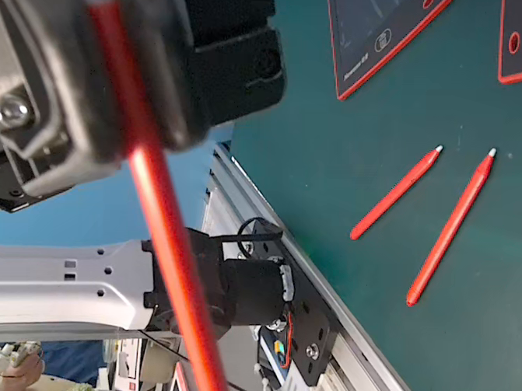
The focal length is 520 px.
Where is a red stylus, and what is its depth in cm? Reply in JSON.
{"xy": [481, 171], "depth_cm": 31.5}
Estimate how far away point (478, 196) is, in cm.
31.9
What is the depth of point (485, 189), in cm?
31.4
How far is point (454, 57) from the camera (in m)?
0.343
